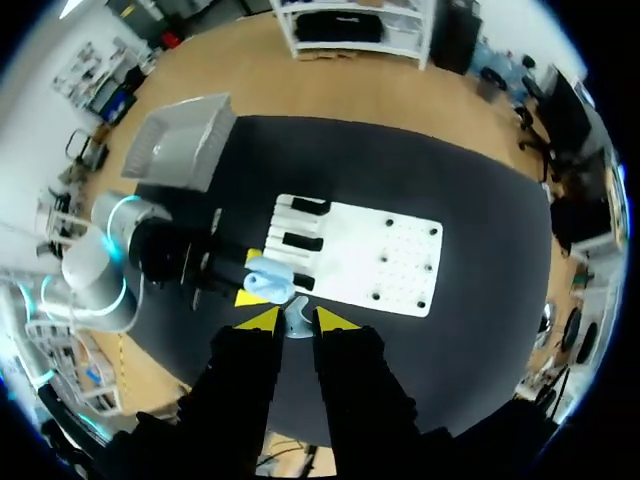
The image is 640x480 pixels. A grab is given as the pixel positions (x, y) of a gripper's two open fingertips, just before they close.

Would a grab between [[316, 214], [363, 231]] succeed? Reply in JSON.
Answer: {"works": false, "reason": "slips"}

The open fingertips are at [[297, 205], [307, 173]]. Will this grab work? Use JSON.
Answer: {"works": false, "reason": "finger_hits_object"}

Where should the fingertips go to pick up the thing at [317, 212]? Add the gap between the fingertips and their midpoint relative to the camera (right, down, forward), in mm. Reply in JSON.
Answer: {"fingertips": [[309, 220], [315, 197]], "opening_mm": 42, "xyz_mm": [11, -41, 352]}

